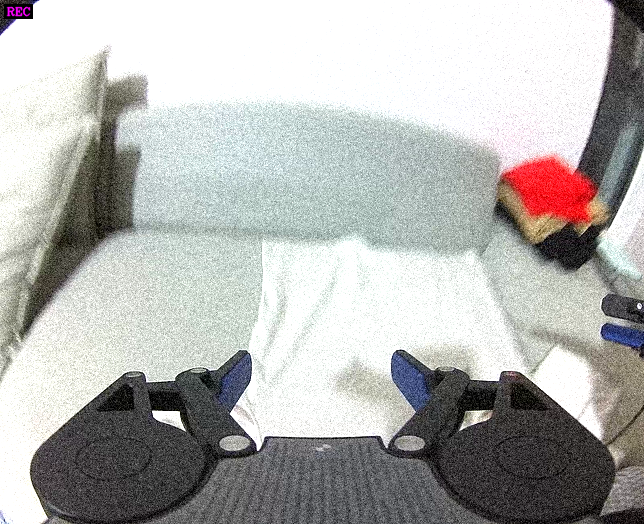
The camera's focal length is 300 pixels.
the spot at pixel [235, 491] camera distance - 0.04 m.
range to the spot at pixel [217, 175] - 0.49 m.
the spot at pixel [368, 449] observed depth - 0.05 m.
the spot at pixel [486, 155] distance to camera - 0.50 m.
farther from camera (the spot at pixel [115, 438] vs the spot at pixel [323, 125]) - The spot at pixel [323, 125].
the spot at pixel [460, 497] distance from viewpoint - 0.04 m.
